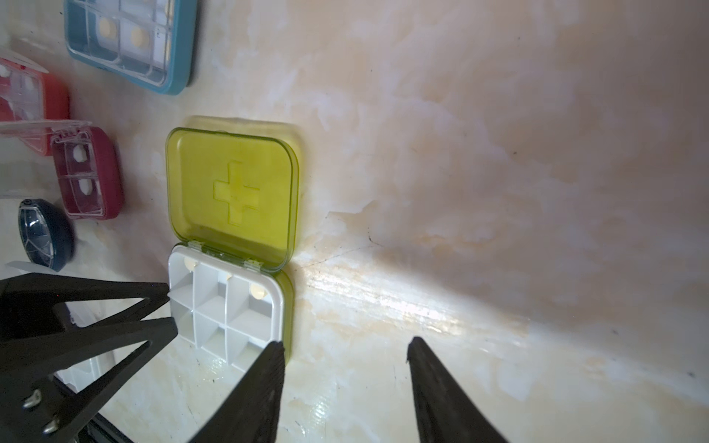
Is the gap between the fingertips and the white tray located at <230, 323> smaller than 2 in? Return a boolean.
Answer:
False
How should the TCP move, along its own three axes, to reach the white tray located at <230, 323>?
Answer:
3.0 in left, 1.5 in down, 1.9 in forward
